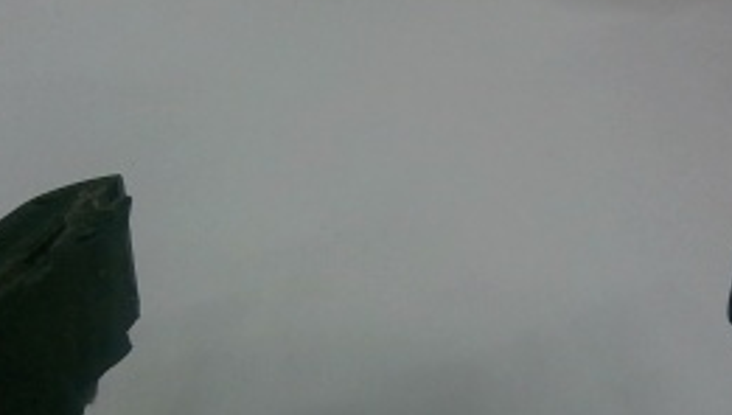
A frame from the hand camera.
1. what depth is the point at (122, 107) at
[1] 21 cm
[2] 85 cm
[3] 170 cm
[4] 42 cm
[1] 21 cm
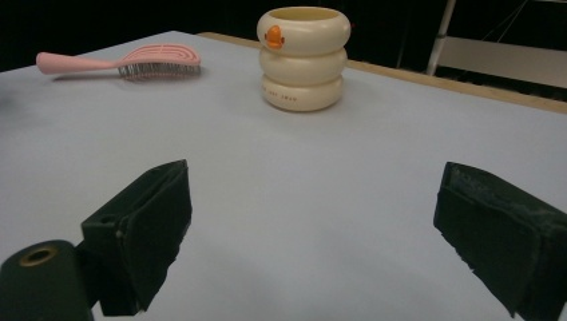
2. what depth is the pink hairbrush @ (127, 63) at
[1] 41 cm
[2] 20 cm
[1] 41 cm
